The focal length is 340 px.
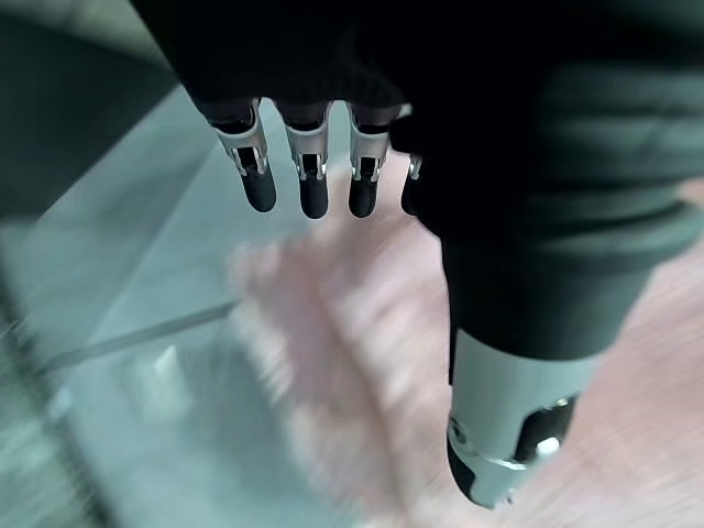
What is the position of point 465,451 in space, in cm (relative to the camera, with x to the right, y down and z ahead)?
(2.6, 4.1, 8.6)

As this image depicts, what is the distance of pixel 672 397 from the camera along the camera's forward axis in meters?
0.21

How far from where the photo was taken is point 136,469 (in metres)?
0.50

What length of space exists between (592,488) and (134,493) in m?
0.60

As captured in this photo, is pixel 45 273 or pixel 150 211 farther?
pixel 45 273

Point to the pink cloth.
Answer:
(363, 362)

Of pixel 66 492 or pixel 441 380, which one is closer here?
pixel 441 380

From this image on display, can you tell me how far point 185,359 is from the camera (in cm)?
39.7

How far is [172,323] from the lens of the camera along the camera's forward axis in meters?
0.39

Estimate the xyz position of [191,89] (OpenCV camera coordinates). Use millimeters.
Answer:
(-43, -50, 89)

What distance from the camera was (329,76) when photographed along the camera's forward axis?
0.07 m

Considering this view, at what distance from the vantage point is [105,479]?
21.85 inches

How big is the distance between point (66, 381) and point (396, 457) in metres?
0.54

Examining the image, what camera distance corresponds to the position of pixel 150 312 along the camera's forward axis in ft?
1.33

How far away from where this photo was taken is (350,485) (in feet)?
1.09

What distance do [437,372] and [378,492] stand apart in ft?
0.46

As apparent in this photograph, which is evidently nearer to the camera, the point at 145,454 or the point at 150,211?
the point at 150,211

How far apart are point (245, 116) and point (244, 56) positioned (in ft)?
0.16
